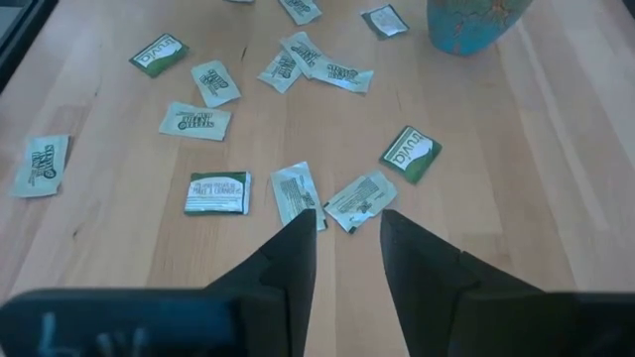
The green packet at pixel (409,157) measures 4.0 cm across.
